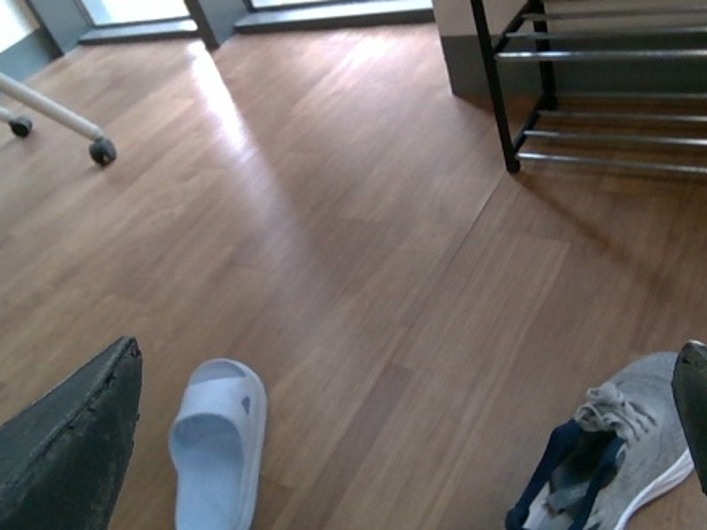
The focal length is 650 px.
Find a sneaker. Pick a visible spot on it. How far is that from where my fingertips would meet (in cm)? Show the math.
Where the fingertips would meet: at (405, 358), depth: about 10.0 cm
Sneaker: at (619, 456), depth: about 53.3 cm
Ahead = object depth - fingertip depth = 53.3 - 10.0 = 43.3 cm
Right of the fingertips: about 21.2 cm
Down from the fingertips: about 17.9 cm
Total distance = sqrt(ahead^2 + right^2 + down^2) = sqrt(43.3^2 + 21.2^2 + 17.9^2) = 51.4 cm
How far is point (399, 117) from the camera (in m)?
1.25
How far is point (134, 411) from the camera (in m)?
0.10
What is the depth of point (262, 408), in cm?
76.4
